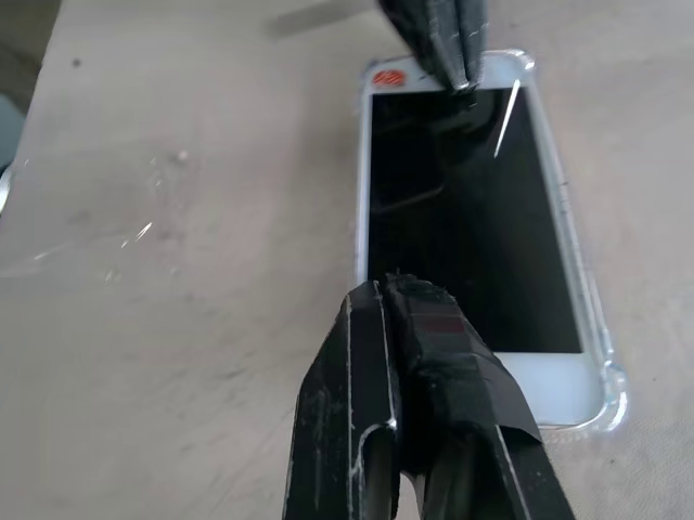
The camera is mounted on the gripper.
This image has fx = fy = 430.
3D dist point [308, 23] to point [316, 209] (centimeters):
8.6
point [165, 101] vs point [316, 209] depth delta (centimeters):
2.8
Euclidean point [529, 377]–point [549, 23] (centimeters):
13.0
depth separation point [529, 377] to point [549, 23] (centimeters):
5.7
